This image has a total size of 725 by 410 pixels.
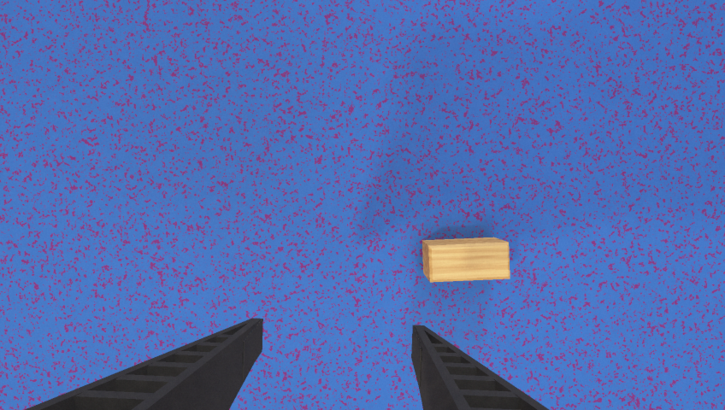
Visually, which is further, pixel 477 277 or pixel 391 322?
pixel 391 322

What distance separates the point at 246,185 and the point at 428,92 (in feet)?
0.43

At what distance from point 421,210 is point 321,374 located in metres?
0.12

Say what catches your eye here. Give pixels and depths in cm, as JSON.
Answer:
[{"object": "block", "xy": [466, 259], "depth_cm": 23.4}]

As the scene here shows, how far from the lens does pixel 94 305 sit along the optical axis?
266mm

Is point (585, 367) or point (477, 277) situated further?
point (585, 367)

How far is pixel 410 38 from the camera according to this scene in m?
0.26

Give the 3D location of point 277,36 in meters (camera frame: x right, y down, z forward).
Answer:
(-0.054, -0.107, 0.260)

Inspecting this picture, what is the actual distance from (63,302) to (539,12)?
355 millimetres

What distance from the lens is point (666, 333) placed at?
264 mm

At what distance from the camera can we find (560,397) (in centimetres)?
26.5

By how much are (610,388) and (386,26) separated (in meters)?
0.27

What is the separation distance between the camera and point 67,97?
0.26m

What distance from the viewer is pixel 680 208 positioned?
261 mm

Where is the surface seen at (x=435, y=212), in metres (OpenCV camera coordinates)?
(0.047, 0.005, 0.263)

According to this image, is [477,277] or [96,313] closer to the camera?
[477,277]

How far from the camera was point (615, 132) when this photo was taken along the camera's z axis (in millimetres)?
260

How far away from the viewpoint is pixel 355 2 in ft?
0.85
